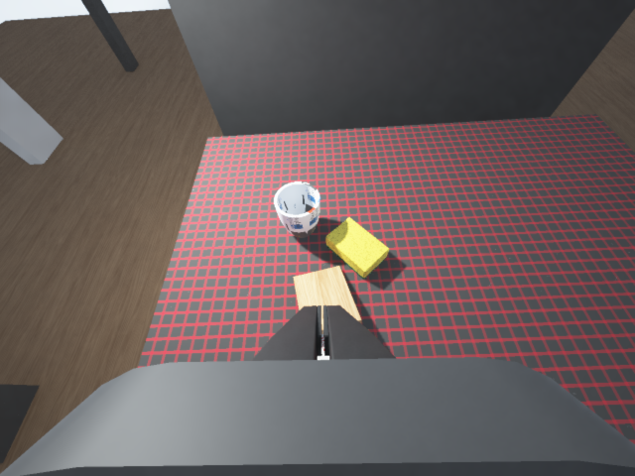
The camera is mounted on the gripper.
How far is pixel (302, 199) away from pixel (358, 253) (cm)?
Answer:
16 centimetres
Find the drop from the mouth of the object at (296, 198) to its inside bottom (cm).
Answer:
8 centimetres
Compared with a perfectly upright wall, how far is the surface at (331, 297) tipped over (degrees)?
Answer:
68°
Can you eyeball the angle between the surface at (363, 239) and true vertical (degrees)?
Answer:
90°
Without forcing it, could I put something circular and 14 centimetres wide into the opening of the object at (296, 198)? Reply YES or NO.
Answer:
NO
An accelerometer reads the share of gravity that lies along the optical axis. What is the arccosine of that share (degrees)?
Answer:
32°
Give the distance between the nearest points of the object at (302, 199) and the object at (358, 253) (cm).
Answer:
3 centimetres
